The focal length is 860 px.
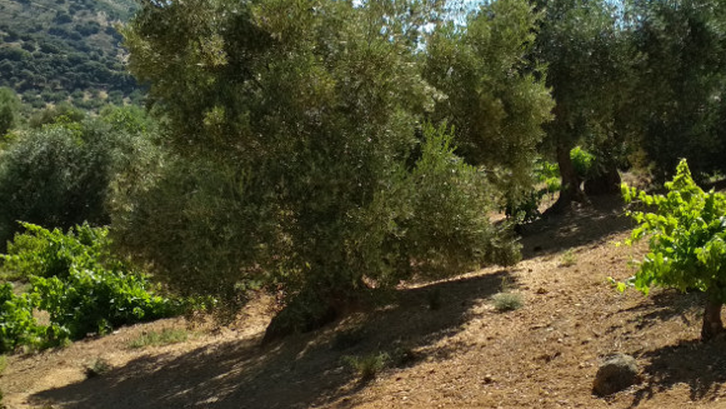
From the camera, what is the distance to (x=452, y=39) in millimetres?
13634

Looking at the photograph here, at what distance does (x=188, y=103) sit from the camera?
1072 centimetres

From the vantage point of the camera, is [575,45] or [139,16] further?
[575,45]

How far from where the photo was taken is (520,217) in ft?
56.3

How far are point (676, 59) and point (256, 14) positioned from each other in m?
10.1

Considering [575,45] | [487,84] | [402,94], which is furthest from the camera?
[575,45]

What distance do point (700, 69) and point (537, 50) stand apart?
3.80 meters

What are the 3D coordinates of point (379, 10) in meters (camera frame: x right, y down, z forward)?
(0.24, -2.61, 11.84)

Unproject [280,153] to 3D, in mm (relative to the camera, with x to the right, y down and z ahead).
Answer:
(-964, -601, 10410)

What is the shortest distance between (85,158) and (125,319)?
47.8 feet

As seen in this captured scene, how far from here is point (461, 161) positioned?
11401 millimetres

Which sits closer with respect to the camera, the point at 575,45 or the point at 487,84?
the point at 487,84

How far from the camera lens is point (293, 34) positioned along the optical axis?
10.8m

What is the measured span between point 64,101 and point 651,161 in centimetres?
7296

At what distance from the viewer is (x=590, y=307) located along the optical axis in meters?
9.49

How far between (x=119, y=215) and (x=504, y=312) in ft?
16.3

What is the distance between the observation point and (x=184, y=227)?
1057 cm

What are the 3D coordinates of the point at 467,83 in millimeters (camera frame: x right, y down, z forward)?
(1633, -1870, 13306)

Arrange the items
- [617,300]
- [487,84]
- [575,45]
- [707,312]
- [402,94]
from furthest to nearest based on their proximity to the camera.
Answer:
[575,45], [487,84], [402,94], [617,300], [707,312]

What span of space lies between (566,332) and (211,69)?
17.9ft

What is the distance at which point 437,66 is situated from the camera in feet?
43.9

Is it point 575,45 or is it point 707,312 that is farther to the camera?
point 575,45

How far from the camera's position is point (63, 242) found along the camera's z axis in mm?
18848
